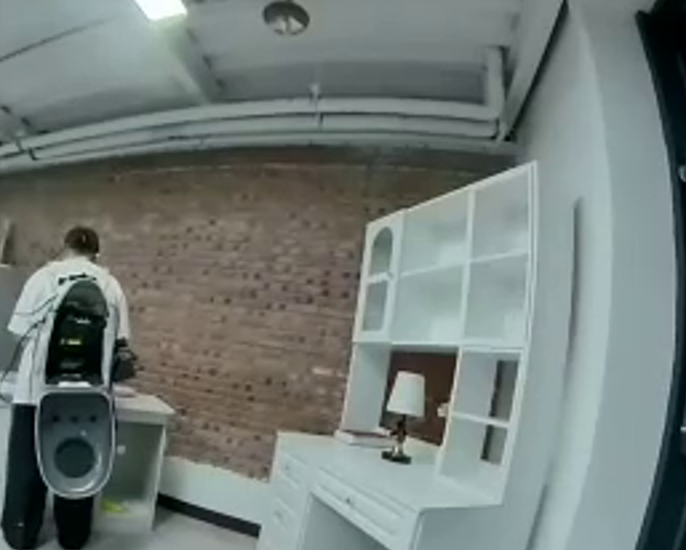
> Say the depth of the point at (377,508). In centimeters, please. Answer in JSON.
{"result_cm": 111.6}
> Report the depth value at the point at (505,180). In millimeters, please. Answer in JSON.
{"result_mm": 1527}
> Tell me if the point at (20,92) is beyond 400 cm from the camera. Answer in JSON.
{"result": false}
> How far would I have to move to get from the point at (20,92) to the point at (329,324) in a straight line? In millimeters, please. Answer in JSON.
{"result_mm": 2820}
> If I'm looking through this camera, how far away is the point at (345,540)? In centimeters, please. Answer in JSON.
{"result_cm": 148.9}
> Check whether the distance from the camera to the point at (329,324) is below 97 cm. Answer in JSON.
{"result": false}
